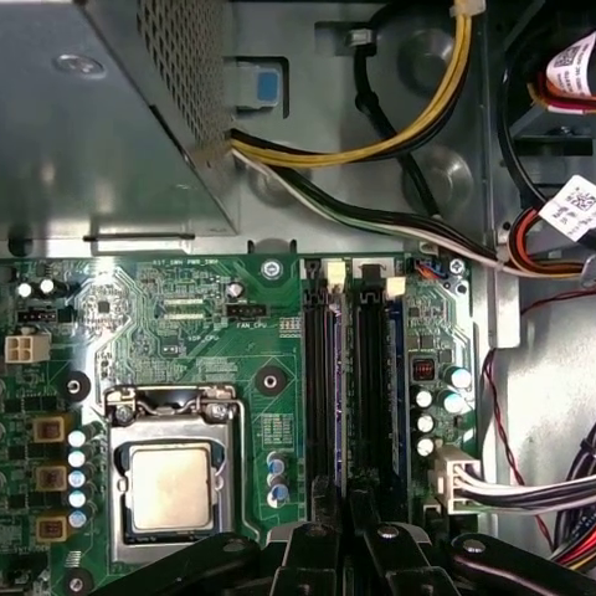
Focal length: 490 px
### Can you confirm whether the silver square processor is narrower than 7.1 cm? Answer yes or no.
Yes.

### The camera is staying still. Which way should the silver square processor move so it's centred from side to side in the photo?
right

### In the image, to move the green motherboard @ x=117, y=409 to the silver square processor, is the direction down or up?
down

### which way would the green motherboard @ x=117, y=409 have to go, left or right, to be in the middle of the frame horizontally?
right

